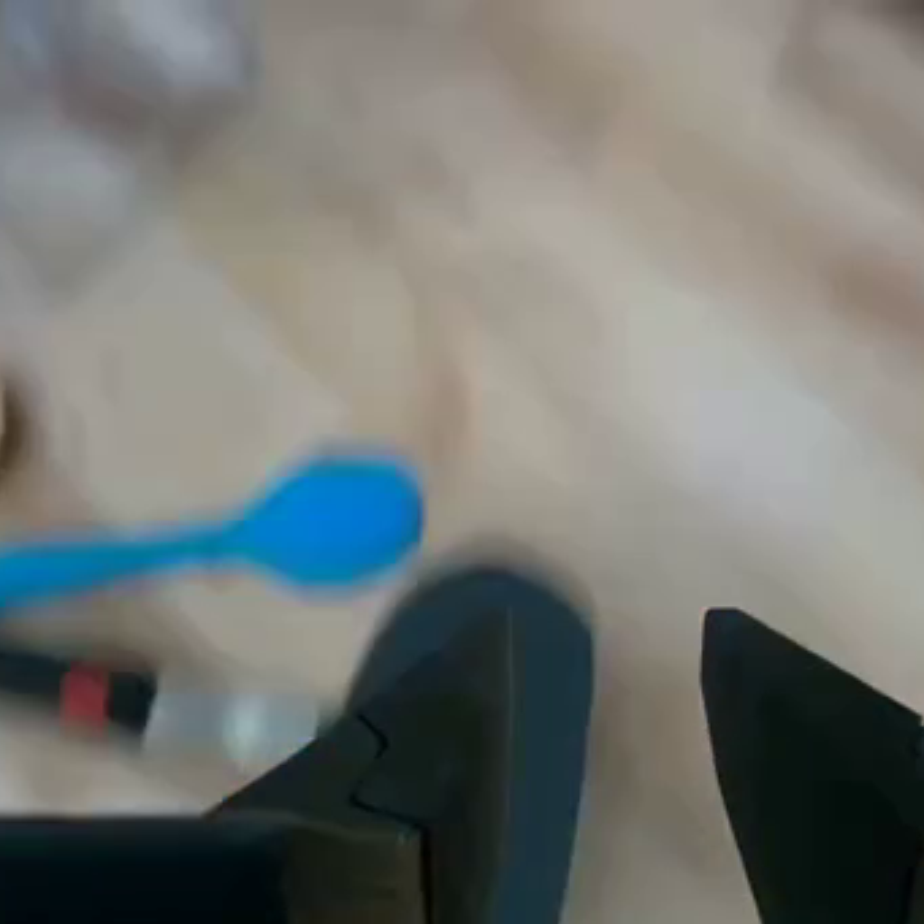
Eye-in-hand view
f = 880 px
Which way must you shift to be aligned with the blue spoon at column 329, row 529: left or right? left
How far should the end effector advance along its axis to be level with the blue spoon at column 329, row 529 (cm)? roughly 17.9 cm
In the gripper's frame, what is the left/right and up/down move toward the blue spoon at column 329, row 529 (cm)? left: 7.8 cm, down: 6.1 cm
